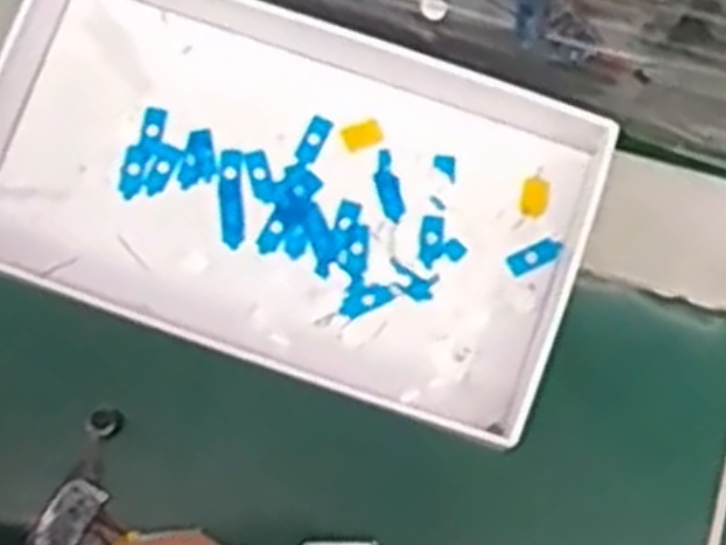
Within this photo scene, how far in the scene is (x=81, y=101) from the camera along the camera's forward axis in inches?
15.75

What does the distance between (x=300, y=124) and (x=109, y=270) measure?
0.07m

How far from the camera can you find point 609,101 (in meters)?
0.39

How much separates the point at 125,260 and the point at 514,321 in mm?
117

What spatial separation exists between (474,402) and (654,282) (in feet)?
0.22

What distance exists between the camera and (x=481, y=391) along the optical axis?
1.265ft

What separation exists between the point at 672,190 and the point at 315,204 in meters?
0.11

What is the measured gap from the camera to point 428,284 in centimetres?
39.2

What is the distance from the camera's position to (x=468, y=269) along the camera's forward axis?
15.47 inches

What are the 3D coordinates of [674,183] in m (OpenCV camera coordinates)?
(0.095, -0.027, 0.402)

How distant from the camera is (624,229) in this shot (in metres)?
0.40

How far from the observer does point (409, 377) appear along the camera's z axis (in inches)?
15.21

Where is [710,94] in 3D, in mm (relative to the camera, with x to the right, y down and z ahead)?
(98, -50, 369)

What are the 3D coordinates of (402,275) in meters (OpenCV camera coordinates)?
(0.012, 0.001, 0.391)

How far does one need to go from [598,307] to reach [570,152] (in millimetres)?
47

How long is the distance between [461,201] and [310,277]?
5.1cm

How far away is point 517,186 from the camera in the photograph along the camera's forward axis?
1.301 feet

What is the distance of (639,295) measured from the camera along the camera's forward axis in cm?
39.2
